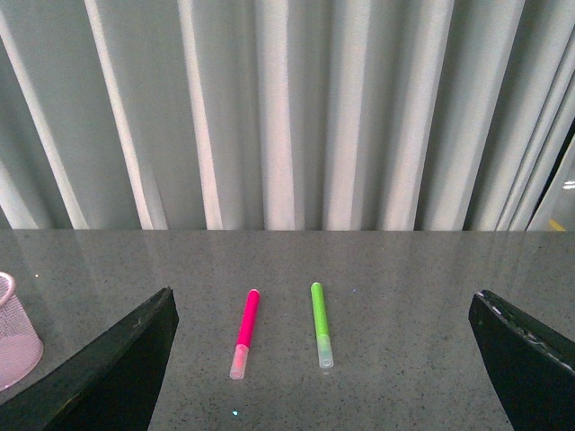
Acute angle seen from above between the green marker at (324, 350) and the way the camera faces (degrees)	1
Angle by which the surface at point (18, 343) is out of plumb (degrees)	5
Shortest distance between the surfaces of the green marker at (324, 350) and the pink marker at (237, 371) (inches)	2.8
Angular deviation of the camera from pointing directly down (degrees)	62
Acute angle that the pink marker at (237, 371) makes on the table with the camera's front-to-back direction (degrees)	4
